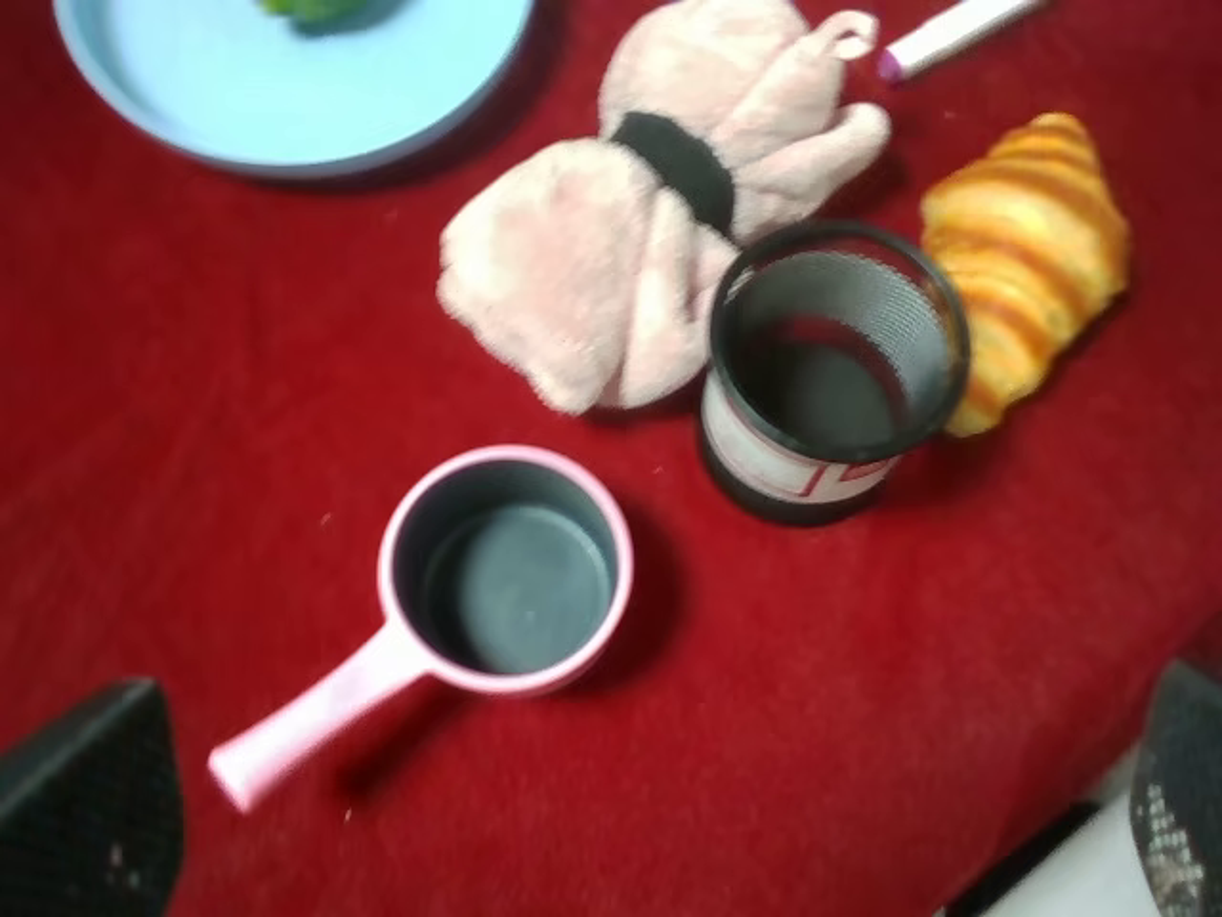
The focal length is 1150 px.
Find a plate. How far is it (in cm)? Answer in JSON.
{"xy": [230, 96], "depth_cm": 51.5}
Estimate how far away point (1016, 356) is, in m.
0.459
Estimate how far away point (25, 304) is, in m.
0.489
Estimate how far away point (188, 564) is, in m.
0.457
